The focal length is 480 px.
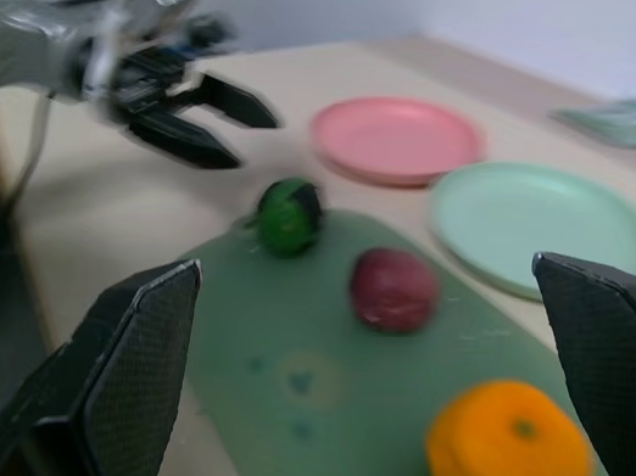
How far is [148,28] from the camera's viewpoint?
11.87 inches

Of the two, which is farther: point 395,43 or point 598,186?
point 395,43

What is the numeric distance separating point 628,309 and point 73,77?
1.164ft

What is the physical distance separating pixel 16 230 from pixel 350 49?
630 mm

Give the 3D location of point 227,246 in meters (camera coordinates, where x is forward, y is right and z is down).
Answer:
(0.388, -0.073, 0.007)

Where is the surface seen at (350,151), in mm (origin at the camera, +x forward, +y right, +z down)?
(529, 36, -95)

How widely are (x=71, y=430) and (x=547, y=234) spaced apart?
428 mm

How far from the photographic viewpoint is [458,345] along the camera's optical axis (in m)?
0.32

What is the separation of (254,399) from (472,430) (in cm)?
12.6

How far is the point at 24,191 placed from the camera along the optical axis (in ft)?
1.44

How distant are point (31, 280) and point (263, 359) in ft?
0.63

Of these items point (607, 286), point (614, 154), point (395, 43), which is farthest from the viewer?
point (395, 43)

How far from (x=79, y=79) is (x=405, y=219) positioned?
0.28 meters

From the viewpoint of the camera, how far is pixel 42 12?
13.05 inches

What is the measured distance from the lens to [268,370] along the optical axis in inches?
11.66

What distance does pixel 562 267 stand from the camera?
0.09 meters

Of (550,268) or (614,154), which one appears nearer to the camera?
(550,268)

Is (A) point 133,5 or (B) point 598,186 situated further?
(B) point 598,186

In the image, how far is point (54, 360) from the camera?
0.06 meters

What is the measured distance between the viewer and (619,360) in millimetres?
71

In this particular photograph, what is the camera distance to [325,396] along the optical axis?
0.930 feet

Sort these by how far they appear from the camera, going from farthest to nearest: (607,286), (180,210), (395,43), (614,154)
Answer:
(395,43), (614,154), (180,210), (607,286)

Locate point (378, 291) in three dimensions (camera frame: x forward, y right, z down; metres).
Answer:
(0.295, 0.037, 0.033)
